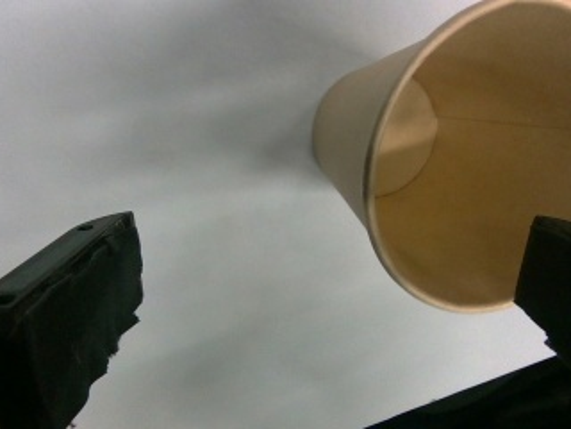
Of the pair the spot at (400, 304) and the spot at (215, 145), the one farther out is the spot at (400, 304).
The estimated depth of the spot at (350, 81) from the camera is 5.0 in.
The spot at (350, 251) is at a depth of 7.1 in.
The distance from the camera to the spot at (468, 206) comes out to 5.4 in.
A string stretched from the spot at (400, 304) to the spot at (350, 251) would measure 1.7 in.
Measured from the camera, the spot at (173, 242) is 6.4 in away.
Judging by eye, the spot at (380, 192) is 6.5 in from the camera.
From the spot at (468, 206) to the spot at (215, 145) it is 3.8 in.
